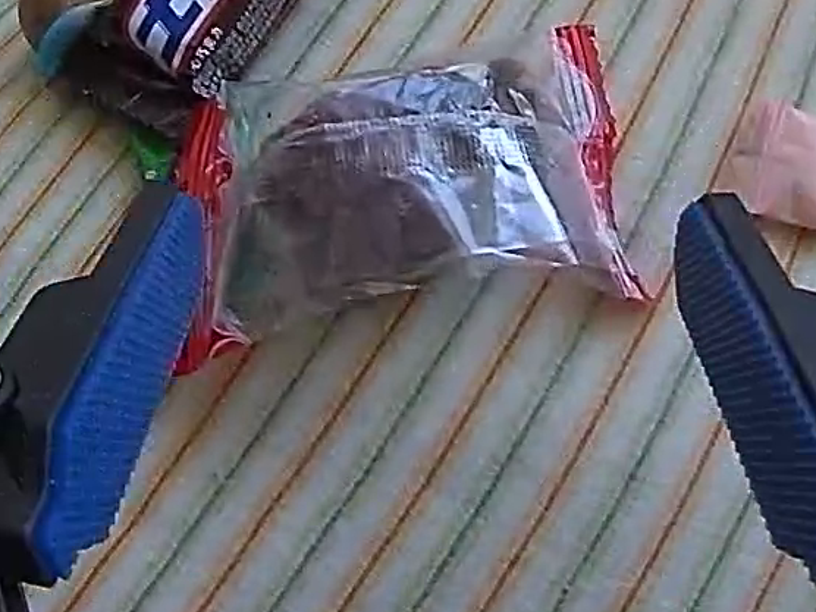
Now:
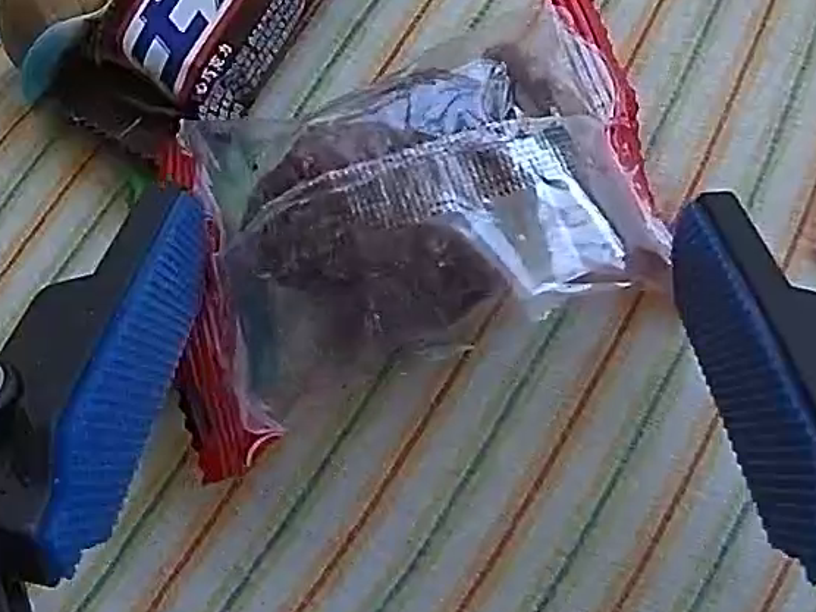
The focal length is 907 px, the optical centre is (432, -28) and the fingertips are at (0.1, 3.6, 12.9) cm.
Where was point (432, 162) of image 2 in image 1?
[411, 131]
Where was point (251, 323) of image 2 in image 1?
[234, 245]
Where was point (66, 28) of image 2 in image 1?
[79, 14]
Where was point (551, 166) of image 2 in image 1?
[513, 154]
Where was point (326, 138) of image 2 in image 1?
[327, 101]
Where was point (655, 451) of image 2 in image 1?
[575, 382]
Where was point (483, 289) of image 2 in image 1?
[433, 249]
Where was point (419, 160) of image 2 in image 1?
[401, 127]
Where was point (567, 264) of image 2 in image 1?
[508, 236]
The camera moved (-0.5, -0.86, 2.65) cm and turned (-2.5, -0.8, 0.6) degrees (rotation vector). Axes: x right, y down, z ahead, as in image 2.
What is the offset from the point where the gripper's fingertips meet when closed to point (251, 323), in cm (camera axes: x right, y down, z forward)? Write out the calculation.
Same point in image 1: (234, 245)
Lens distortion: significant, but it mostly cancels in the depth
Without the rotation = (234, 245) rotated by (2.5, 0.8, -0.6) degrees = (252, 204)
Parallax in y = 204 − 323 = -119 px
Pixels from centre = 204 − (-28) = 232 px
Depth = (focal length × move down − pixels from centre × move ahead) / parallax = (907 × (-0.86) − 232 × 2.65) / (-119) = (-780.02 − 614.8) / (-119) = -1394.82 / (-119) = 11.7 cm
Right of the camera ≈ -2.5 cm
Down from the camera ≈ 4.9 cm
From the fingertips = (right, down, depth) − fingertips = (-2.5, 4.9, 11.7) − (0.1, 3.6, 12.9) = (-2.6, 1.3, -1.2) cm
Between the fingers? maybe
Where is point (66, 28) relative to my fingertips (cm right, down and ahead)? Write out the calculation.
Same point in image 1: (79, 14)
Lens distortion: significant, but it mostly cancels in the depth
Without the rotation = (79, 14) rotated by (2.5, 0.8, -0.6) degrees = (94, -22)
Parallax in y = -22 − 28 = -50 px
Pixels from centre = -22 − (-28) = 6 px
Depth = (focal length × move down − pixels from centre × move ahead) / parallax = (907 × (-0.86) − 6 × 2.65) / (-50) = (-780.02 − 15.9) / (-50) = -795.92 / (-50) = 15.9 cm
Right of the camera ≈ -6.8 cm
Down from the camera ≈ 1.0 cm
From the fingertips = (right, down, depth) − fingertips = (-6.8, 1.0, 15.9) − (0.1, 3.6, 12.9) = (-6.9, -2.6, 3.0) cm
Between the fingers? no
